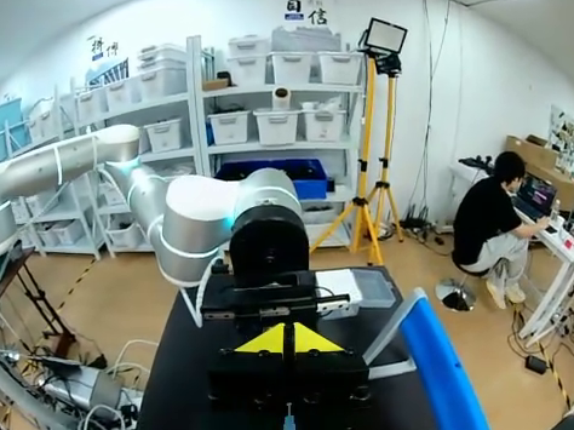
Q1. how wide is the small white box seen at x=276, y=125, more than 0.13 m?
A1. yes

Q2. What's the distance to the small white box seen at x=276, y=125 from the camera position? I need it in metres.
A2. It's roughly 1.57 m from the lens.

